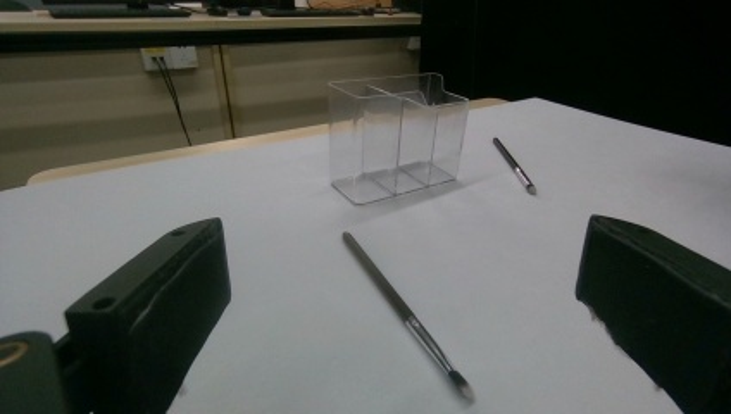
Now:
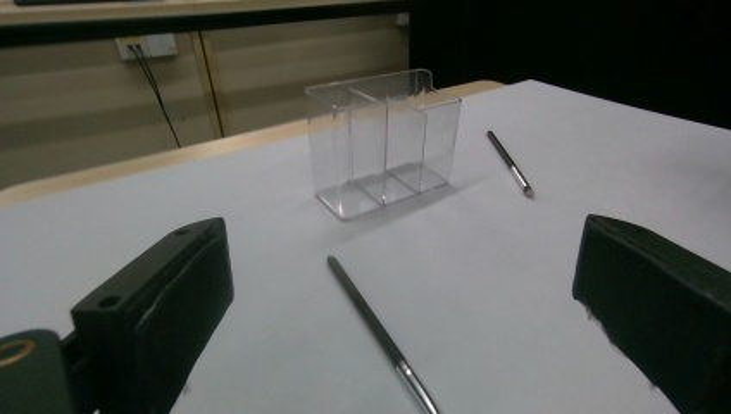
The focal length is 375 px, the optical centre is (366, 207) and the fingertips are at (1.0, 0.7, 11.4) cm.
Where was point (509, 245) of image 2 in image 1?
[513, 233]
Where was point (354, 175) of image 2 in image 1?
[368, 168]
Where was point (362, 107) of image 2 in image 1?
[380, 102]
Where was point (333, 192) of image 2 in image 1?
[348, 182]
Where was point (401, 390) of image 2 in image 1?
[410, 340]
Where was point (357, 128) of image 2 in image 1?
[373, 124]
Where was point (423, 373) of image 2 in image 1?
[431, 328]
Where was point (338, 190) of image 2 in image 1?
[353, 181]
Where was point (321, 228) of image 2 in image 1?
[336, 211]
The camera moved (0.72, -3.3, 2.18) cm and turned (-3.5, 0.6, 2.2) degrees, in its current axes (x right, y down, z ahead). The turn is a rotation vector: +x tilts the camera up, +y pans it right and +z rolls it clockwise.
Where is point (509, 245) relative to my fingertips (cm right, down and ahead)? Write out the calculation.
Same point in image 1: (513, 233)
Lens distortion: small
Corrected for the turn = (513, 233) rotated by (3.5, -0.6, -2.2) degrees = (509, 204)
Shift in y = 204 − 245 = -41 px
Pixels from centre = 204 − 207 = -3 px
Depth = (focal length × move down − pixels from centre × move ahead) ÷ shift = (375 × (-3.3) − (-3) × 2.18) ÷ (-41) = (-1237.5 − (-6.54)) ÷ (-41) = -1230.96 ÷ (-41) = 30.0 cm
Right of the camera = (x − centre x) × depth ÷ focal length = (509 − 366) × 30.0 ÷ 375 = 11.4 cm
Down from the camera = (y − centre y) × depth ÷ focal length = (245 − 207) × 30.0 ÷ 375 = 3.0 cm
Offset = (right, down, depth) − fingertips = (11.4, 3.0, 30.0) − (1.0, 0.7, 11.4) = (10.4, 2.3, 18.6) cm
If I closed now, would that point be between the fingertips? no
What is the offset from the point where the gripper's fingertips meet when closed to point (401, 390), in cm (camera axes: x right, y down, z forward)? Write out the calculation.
Same point in image 1: (410, 340)
Lens distortion: small
Corrected for the turn = (410, 340) rotated by (3.5, -0.6, -2.2) degrees = (410, 313)
Shift in y = 313 − 390 = -77 px
Pixels from centre = 313 − 207 = 106 px
Depth = (focal length × move down − pixels from centre × move ahead) ÷ shift = (375 × (-3.3) − 106 × 2.18) ÷ (-77) = (-1237.5 − 231.08) ÷ (-77) = -1468.58 ÷ (-77) = 19.1 cm
Right of the camera = (x − centre x) × depth ÷ focal length = (401 − 366) × 19.1 ÷ 375 = 1.8 cm
Down from the camera = (y − centre y) × depth ÷ focal length = (390 − 207) × 19.1 ÷ 375 = 9.3 cm
Offset = (right, down, depth) − fingertips = (1.8, 9.3, 19.1) − (1.0, 0.7, 11.4) = (0.8, 8.6, 7.7) cm
If I closed now, would that point be between the fingertips? no
